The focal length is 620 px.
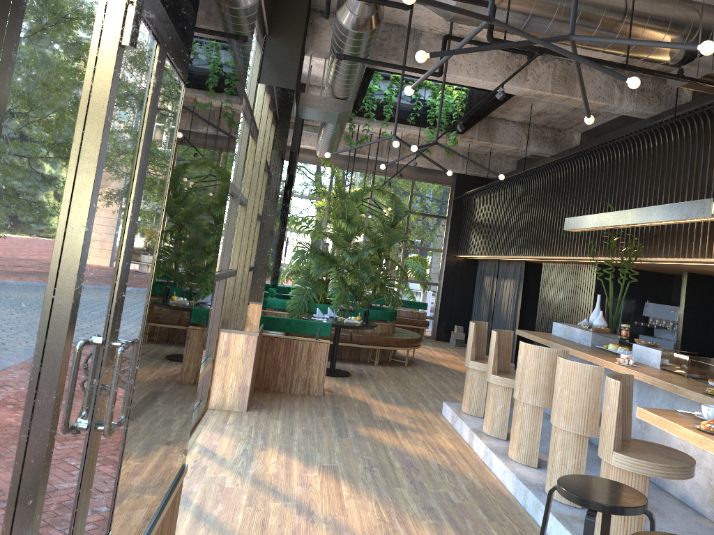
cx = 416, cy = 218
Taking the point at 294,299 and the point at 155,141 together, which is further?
the point at 294,299

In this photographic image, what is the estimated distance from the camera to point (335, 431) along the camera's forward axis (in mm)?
5828

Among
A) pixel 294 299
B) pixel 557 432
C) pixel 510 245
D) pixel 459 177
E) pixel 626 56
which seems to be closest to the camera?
pixel 557 432

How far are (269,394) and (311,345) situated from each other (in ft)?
2.31

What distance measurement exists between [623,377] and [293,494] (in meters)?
2.33

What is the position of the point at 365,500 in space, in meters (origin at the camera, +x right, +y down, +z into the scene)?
(-0.34, 1.94, 4.24)

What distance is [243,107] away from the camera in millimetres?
5826

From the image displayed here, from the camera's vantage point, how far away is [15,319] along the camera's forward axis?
4.27 ft

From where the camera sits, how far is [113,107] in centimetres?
136

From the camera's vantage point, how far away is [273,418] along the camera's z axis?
19.7 ft

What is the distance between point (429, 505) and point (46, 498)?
3431mm

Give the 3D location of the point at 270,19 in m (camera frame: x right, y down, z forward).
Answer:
(-1.48, -2.02, 6.31)

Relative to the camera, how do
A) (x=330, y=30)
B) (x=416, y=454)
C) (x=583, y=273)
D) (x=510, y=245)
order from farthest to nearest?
(x=510, y=245)
(x=583, y=273)
(x=330, y=30)
(x=416, y=454)

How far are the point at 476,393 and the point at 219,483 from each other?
10.2 ft

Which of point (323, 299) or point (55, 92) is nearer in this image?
point (55, 92)

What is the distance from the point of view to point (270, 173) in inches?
247

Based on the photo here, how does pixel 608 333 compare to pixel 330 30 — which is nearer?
pixel 608 333

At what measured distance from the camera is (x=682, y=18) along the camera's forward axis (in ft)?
15.7

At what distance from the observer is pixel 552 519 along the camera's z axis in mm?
4016

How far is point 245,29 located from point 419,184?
1280cm

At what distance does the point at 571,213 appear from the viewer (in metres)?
8.83

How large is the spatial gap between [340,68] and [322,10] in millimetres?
1333

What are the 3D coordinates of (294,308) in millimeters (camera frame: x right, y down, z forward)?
(-1929, 1447, 9842)
